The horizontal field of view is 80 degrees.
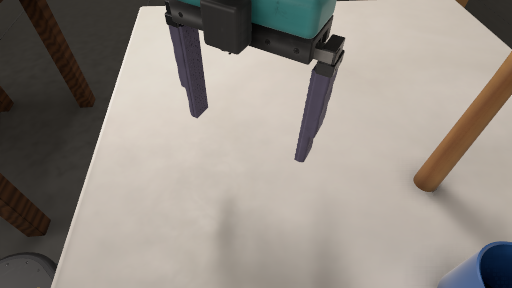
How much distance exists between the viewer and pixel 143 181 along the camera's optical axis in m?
0.48

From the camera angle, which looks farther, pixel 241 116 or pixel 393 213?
pixel 241 116

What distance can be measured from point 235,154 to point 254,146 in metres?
0.04

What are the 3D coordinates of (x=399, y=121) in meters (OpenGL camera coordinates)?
(0.274, 0.043, -0.579)

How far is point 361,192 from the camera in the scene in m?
0.47

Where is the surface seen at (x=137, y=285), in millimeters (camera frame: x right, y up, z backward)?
(-149, -177, -381)

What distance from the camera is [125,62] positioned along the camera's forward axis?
0.69 m

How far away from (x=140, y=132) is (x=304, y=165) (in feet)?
0.98

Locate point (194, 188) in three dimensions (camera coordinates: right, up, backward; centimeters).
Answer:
(-9.6, -7.0, -47.4)

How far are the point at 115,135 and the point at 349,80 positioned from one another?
1.589 feet

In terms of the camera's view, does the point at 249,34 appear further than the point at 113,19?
No

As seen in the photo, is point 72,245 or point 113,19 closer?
point 72,245

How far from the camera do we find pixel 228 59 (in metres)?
0.70

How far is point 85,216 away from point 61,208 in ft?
3.40

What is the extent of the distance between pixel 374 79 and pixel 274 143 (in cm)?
29.4

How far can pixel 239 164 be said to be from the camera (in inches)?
19.92

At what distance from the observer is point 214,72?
66.8 centimetres

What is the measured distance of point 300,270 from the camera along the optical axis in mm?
396

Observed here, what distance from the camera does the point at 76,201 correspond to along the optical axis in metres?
1.31

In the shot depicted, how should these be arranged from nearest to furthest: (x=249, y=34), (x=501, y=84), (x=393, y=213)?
(x=249, y=34) < (x=501, y=84) < (x=393, y=213)

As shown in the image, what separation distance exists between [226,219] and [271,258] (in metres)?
0.09

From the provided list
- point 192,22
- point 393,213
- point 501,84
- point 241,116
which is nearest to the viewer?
point 192,22

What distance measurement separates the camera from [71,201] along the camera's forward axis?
1306 mm
